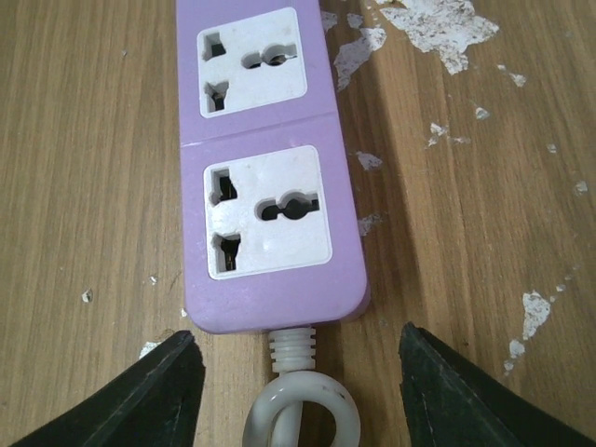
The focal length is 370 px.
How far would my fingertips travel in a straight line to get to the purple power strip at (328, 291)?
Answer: 1.9 cm
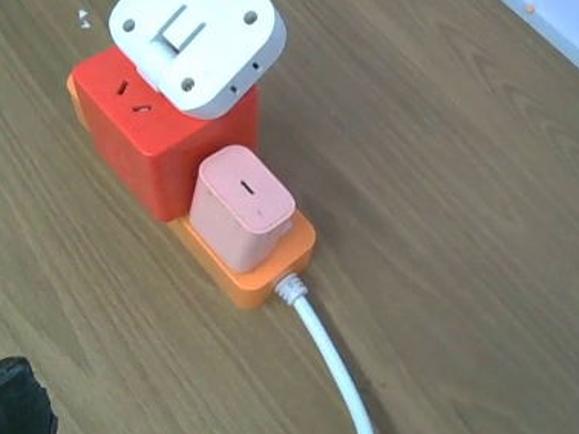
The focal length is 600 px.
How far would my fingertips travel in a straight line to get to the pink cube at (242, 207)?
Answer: 16.1 cm
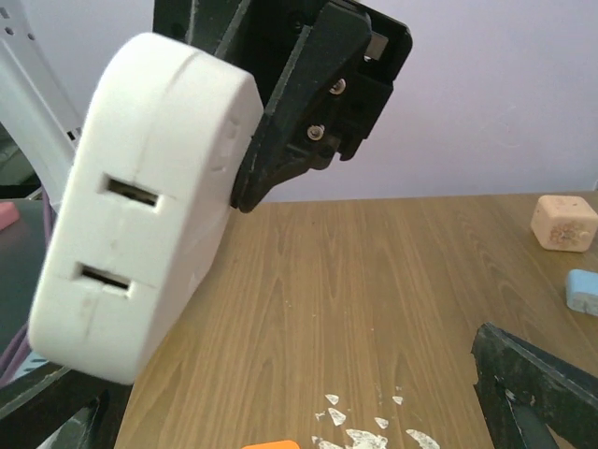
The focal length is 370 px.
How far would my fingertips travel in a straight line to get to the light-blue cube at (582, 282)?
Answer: 43.3 cm
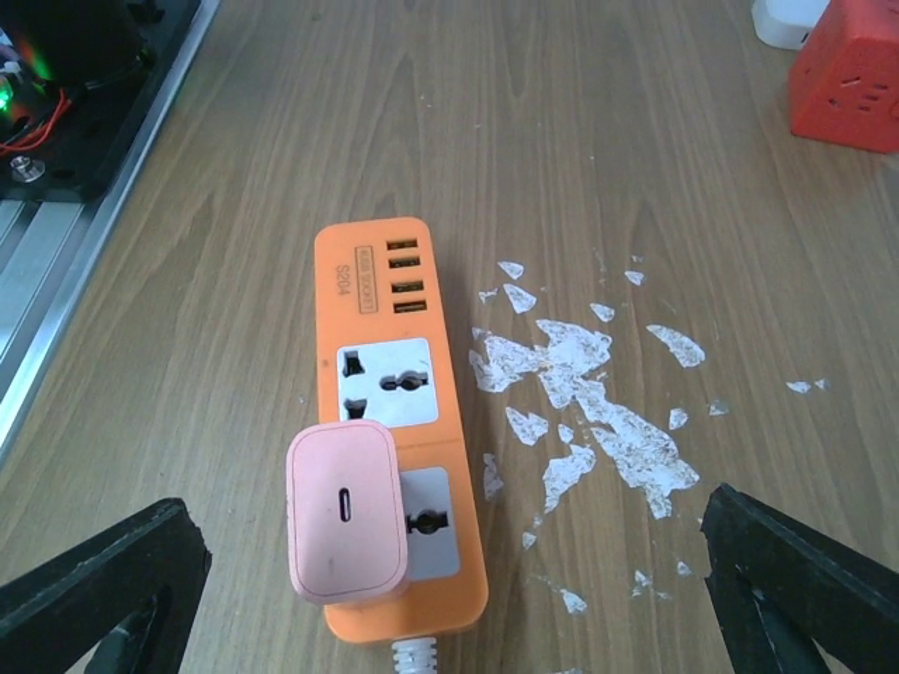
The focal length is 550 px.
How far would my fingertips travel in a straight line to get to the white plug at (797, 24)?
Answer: 41.0 cm
